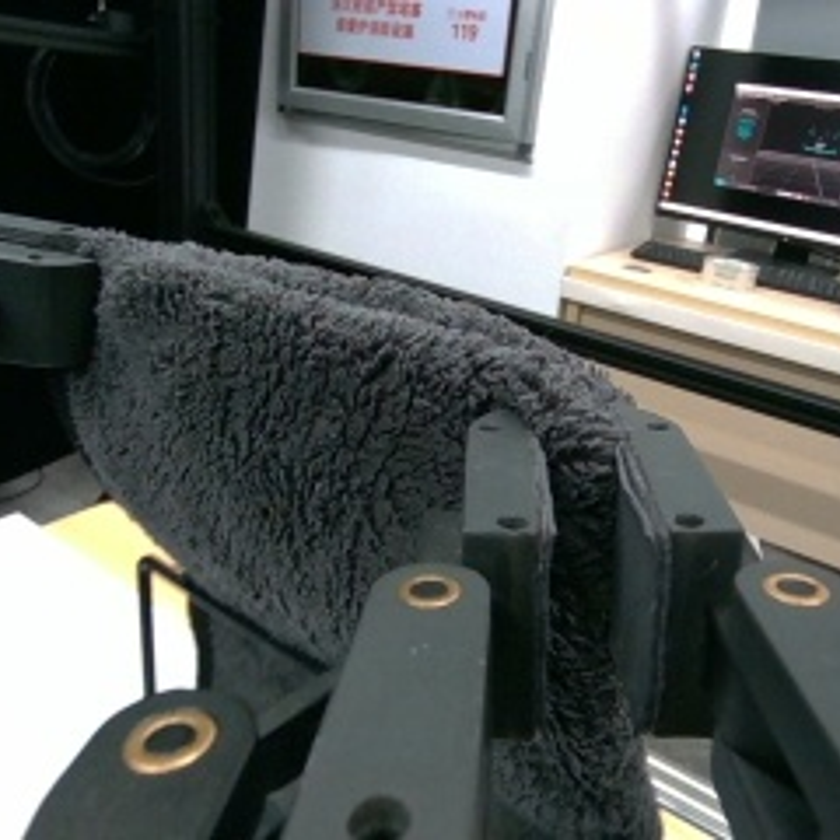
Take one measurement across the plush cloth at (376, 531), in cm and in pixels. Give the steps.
Real size ~ 7.4 cm
Opposite edges: (290, 647), (525, 333)
Size in pixels = sqrt((525 - 290)**2 + (647 - 333)**2) = 392 px
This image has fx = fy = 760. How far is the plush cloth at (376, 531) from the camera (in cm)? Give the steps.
Depth = focal length * real size / size in pixels = 760 * 7.4 / 392 = 14.3 cm
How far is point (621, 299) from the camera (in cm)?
136.9
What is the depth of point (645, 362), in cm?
107.4
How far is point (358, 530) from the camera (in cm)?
12.6
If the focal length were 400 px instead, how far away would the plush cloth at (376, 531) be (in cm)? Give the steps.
Depth = focal length * real size / size in pixels = 400 * 7.4 / 392 = 7.6 cm
